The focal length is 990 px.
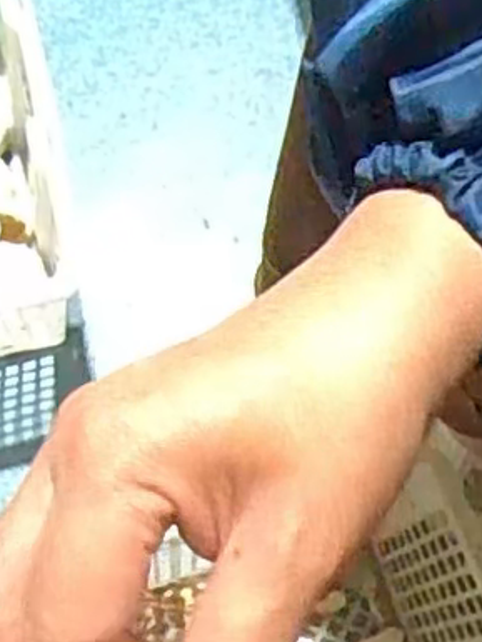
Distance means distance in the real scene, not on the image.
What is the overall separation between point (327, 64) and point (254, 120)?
61.3 centimetres

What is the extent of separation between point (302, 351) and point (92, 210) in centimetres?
62.4

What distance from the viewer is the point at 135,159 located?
85.0 centimetres

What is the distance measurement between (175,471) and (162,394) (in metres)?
0.02

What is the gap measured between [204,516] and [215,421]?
0.070 feet

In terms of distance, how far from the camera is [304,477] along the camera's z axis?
0.707 ft

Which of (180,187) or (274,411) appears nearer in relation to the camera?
(274,411)

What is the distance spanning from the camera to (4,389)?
77.3 cm

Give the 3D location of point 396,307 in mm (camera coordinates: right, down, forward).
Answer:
(35, -3, 232)

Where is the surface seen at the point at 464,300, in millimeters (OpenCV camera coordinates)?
(51, -4, 235)

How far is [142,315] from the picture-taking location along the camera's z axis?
807mm

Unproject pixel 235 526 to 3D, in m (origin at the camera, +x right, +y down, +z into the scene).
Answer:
(-0.001, 0.046, 0.220)

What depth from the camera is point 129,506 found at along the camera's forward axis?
0.21 m

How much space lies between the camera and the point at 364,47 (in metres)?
0.26

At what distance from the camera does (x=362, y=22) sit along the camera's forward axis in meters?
0.25

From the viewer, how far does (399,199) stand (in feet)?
0.82

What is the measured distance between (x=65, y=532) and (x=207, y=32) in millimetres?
738

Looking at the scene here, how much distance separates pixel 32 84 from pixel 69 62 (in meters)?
0.16

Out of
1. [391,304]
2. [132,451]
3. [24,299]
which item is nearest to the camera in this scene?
[132,451]

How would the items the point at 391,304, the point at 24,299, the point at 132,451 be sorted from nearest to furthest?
the point at 132,451, the point at 391,304, the point at 24,299

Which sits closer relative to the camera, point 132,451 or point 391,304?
point 132,451

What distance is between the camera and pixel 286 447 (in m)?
0.21

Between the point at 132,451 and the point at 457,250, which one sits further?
the point at 457,250
